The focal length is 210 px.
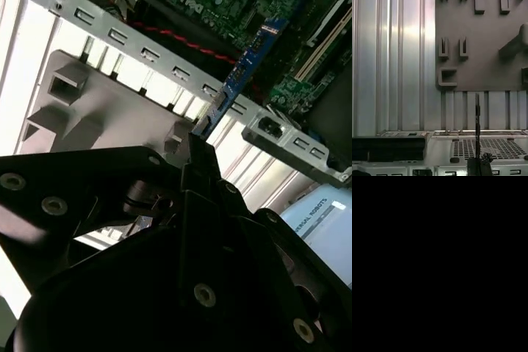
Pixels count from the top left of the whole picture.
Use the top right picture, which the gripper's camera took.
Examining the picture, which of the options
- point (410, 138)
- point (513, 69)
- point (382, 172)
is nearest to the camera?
point (382, 172)

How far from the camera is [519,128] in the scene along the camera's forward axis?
37.3cm

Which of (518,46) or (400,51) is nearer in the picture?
(518,46)

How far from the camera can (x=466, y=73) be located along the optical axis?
374 millimetres

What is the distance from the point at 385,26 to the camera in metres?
0.392

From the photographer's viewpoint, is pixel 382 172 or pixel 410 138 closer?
pixel 382 172

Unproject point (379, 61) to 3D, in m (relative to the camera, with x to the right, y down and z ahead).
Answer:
(-0.110, -0.049, 0.393)

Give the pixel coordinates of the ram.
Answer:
(477, 119)

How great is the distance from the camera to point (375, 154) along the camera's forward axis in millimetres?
240

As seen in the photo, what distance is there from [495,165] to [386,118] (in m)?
0.240

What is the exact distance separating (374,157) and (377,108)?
166 millimetres

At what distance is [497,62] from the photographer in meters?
0.369

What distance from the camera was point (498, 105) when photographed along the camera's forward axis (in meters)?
0.376

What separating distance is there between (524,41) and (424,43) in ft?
0.662

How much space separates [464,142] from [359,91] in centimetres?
21.6

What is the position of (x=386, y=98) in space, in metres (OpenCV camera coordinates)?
(-0.097, 0.019, 0.392)

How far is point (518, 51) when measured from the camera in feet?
1.034

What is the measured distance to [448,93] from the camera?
382 millimetres
